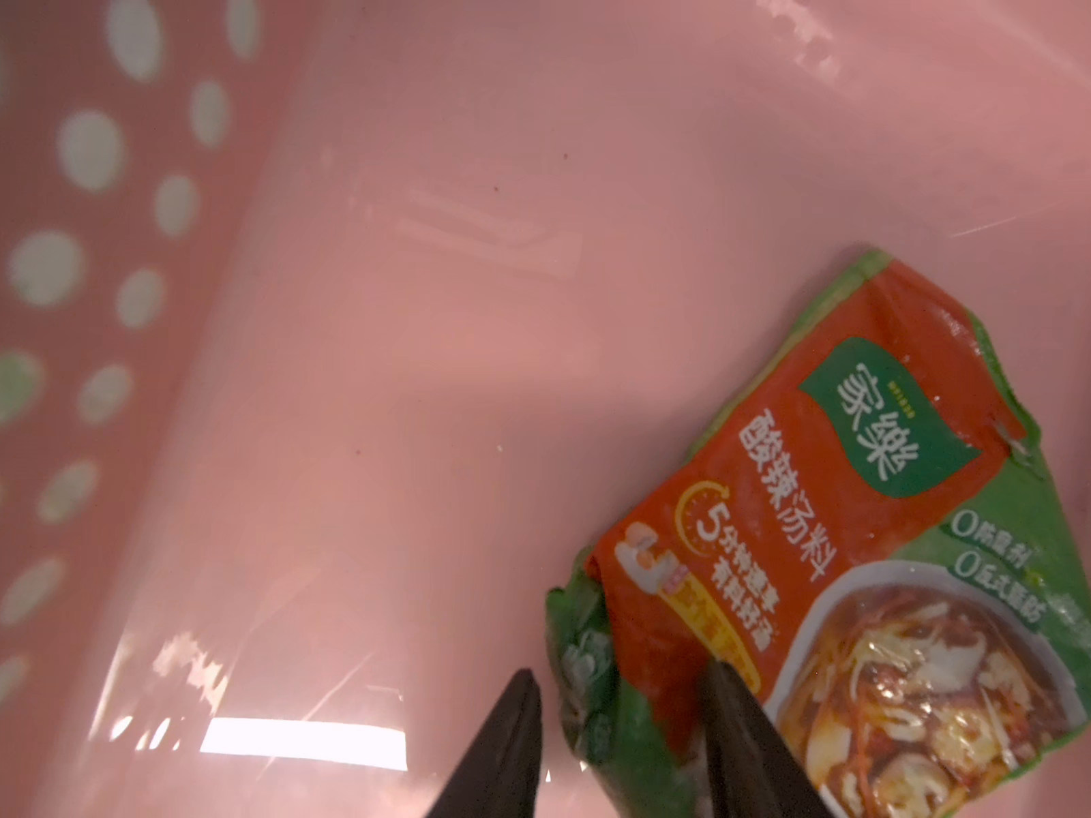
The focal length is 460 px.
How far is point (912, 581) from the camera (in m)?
0.11
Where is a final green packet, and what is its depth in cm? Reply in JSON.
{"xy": [871, 510], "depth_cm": 10.8}
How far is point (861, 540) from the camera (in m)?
0.11
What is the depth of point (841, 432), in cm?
10.7
